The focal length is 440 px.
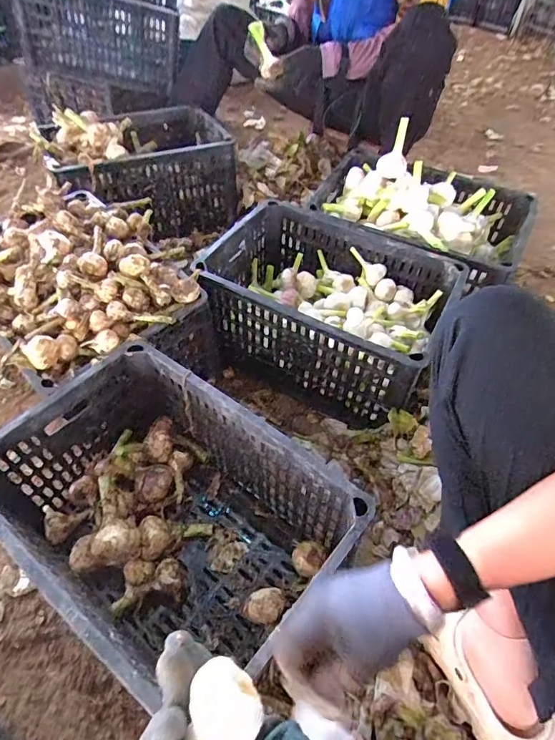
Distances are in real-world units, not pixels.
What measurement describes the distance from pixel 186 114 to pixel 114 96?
25.8 centimetres

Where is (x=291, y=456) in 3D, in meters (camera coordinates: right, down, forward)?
(0.018, 0.112, 0.555)

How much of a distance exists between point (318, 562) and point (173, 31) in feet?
5.015

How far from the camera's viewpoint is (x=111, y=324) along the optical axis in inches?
27.94

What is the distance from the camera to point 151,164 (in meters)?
1.130

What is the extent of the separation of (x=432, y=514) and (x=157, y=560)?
0.436m

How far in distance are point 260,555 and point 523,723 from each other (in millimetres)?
378

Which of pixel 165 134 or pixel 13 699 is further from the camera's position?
pixel 165 134

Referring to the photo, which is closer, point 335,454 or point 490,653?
point 490,653

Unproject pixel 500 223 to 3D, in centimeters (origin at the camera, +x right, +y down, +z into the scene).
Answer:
(55.5, -36.0, 110.6)

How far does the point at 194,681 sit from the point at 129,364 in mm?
504

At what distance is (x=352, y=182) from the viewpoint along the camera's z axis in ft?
3.539

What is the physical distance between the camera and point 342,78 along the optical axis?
1145 millimetres

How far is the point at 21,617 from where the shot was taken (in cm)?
62.1

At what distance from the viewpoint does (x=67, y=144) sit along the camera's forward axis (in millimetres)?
1137

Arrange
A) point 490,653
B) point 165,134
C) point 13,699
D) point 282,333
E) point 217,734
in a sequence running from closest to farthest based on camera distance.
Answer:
point 217,734, point 490,653, point 13,699, point 282,333, point 165,134

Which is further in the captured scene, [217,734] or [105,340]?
[105,340]

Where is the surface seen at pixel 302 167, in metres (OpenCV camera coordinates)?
(0.072, -0.555, 1.256)

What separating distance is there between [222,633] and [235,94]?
2.157 meters

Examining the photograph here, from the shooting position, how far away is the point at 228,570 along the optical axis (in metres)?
0.640

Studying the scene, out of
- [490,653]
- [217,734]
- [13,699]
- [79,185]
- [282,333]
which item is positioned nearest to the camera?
[217,734]

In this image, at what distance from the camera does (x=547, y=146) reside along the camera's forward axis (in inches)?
72.49

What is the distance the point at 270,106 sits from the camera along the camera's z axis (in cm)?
205.6
